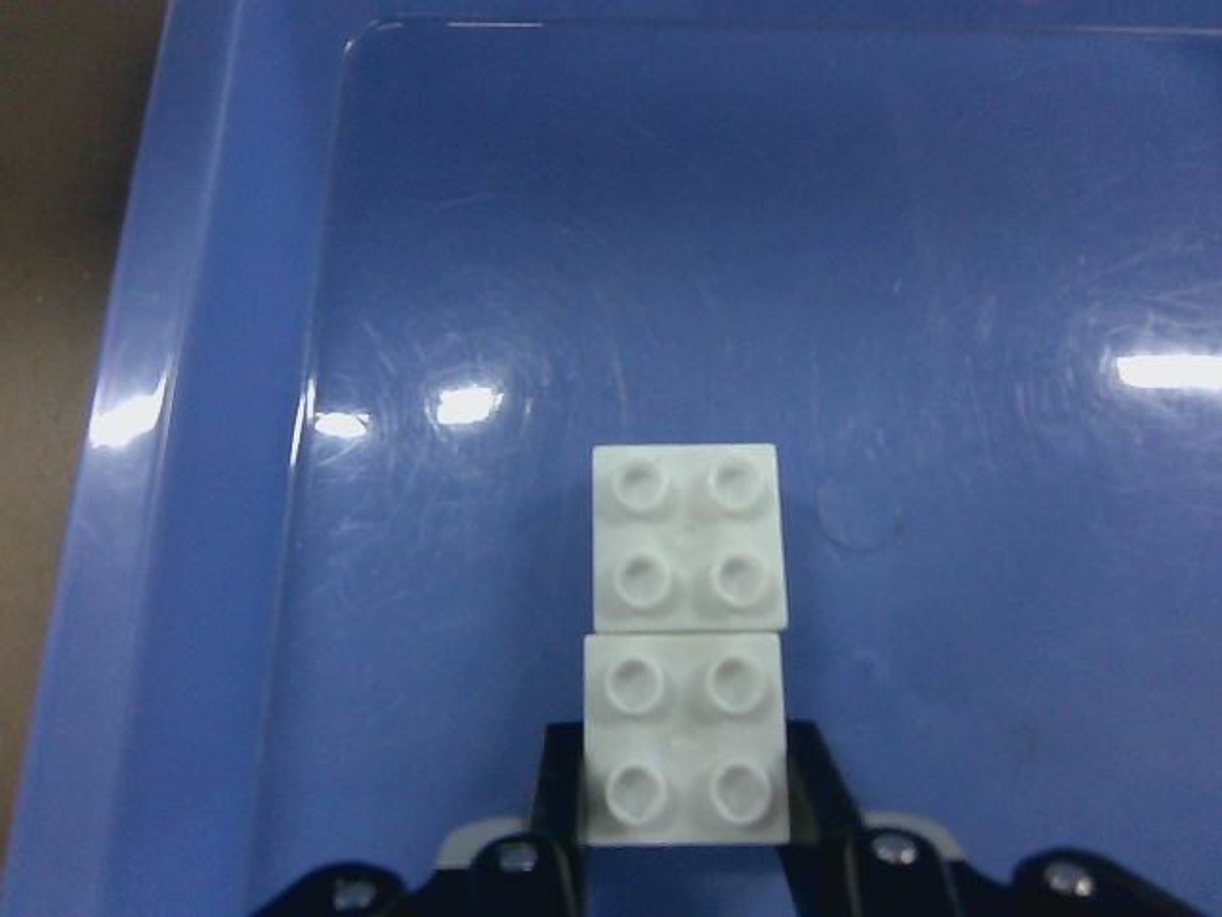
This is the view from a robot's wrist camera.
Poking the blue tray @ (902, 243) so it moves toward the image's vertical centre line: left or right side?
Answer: right
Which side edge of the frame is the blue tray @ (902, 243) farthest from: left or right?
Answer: left
